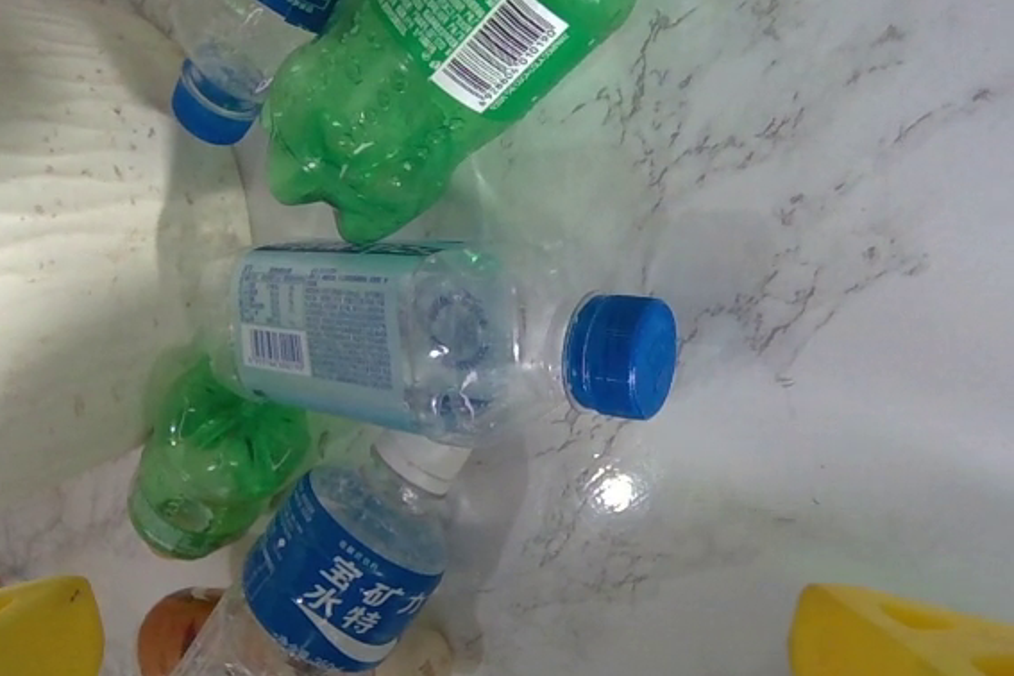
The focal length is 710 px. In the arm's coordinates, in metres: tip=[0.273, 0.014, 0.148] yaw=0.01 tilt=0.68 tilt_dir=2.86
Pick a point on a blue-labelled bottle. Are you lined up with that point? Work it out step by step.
Blue-labelled bottle: at (346, 582)
Going straight down, the gripper lands at: (747, 377)
Offset right in the picture ≈ -0.101 m
Offset up in the picture ≈ -0.073 m
Picture right, in the arm's axes = (cos(yaw), sin(yaw)) = (cos(0.01), sin(0.01)) = (1.000, 0.010)
Picture up, in the arm's axes = (-sin(yaw), cos(yaw)) = (-0.010, 1.000)
Move = offset right × picture right + offset up × picture up = -0.101 × (1.000, 0.010) + (-0.073) × (-0.010, 1.000) = (-0.100, -0.074) m
Goal = tip + move = (0.273, 0.014) + (-0.100, -0.074) = (0.173, -0.060) m
Length of the move = √((-0.100)² + (-0.074)²) = 0.124 m
Lined up (within 0.02 m)? 0.124 ≥ 0.02, so no
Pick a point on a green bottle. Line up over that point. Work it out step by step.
Green bottle: at (460, 34)
Going straight down, the gripper lands at: (747, 377)
Offset right in the picture ≈ -0.056 m
Offset up in the picture ≈ 0.088 m
Picture right, in the arm's axes = (cos(yaw), sin(yaw)) = (cos(0.01), sin(0.01)) = (1.000, 0.010)
Picture up, in the arm's axes = (-sin(yaw), cos(yaw)) = (-0.010, 1.000)
Move = offset right × picture right + offset up × picture up = -0.056 × (1.000, 0.010) + 0.088 × (-0.010, 1.000) = (-0.057, 0.087) m
Goal = tip + move = (0.273, 0.014) + (-0.057, 0.087) = (0.216, 0.101) m
Length of the move = √((-0.057)² + 0.087²) = 0.104 m
Already lined up (within 0.02 m)? 0.104 ≥ 0.02, so no
